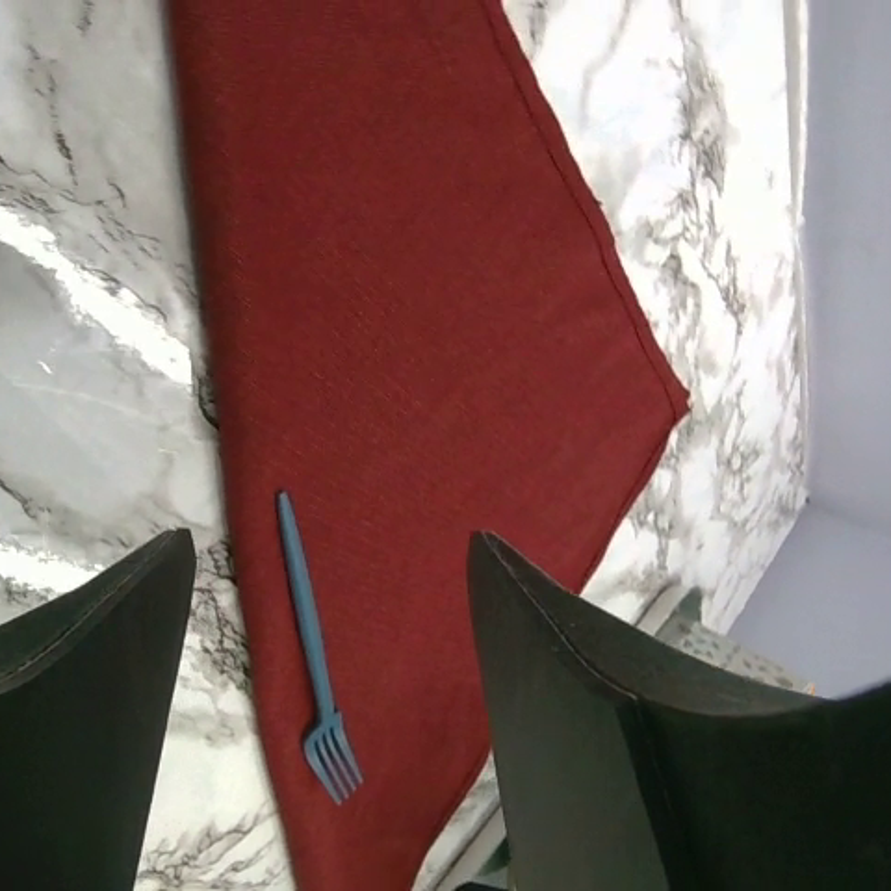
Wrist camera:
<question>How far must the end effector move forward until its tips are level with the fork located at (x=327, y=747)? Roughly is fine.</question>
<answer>3 cm</answer>
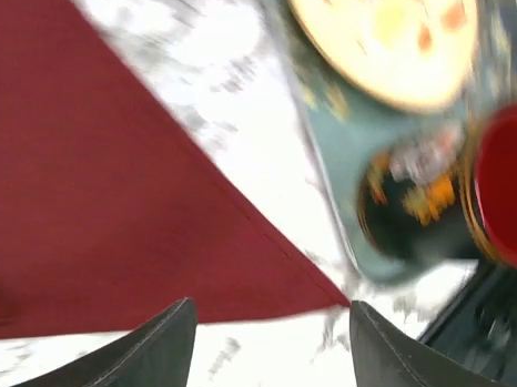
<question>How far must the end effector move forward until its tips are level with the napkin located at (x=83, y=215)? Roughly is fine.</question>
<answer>10 cm</answer>
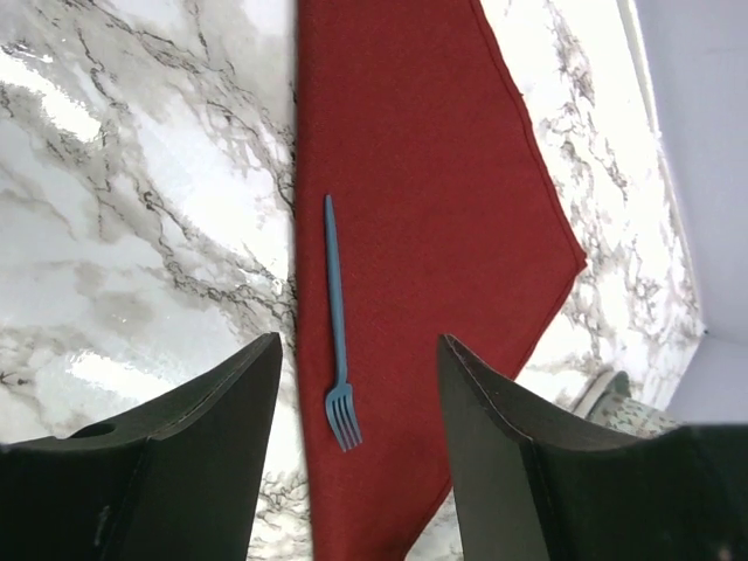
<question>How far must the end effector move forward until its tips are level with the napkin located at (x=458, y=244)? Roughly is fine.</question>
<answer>18 cm</answer>
